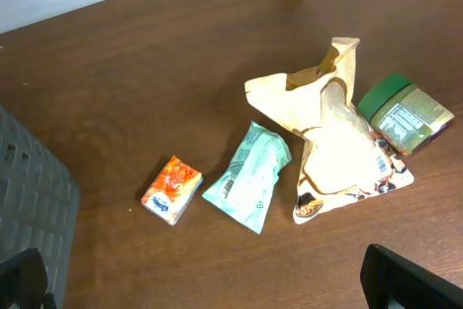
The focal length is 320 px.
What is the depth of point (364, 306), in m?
0.347
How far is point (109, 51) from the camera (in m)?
0.568
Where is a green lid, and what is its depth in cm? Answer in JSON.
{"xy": [395, 82], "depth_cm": 37.3}
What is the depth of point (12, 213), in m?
0.304
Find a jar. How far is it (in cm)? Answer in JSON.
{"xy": [401, 111], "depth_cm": 36.0}
